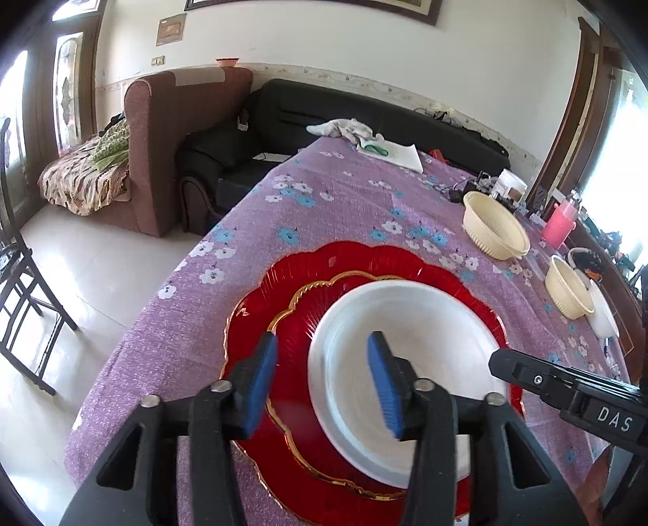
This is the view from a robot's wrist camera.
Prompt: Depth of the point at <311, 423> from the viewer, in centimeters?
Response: The camera is 11.3 cm from the point at <311, 423>.

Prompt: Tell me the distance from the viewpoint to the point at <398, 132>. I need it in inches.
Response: The point at <398, 132> sits about 52.3 in away.

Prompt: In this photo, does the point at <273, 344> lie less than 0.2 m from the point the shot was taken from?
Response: yes

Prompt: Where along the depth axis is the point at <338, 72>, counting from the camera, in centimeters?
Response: The point at <338, 72> sits about 130.9 cm away.

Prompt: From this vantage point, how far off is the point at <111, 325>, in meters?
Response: Around 0.813 m.

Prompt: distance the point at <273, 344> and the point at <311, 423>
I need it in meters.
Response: About 0.049 m, straight-line.

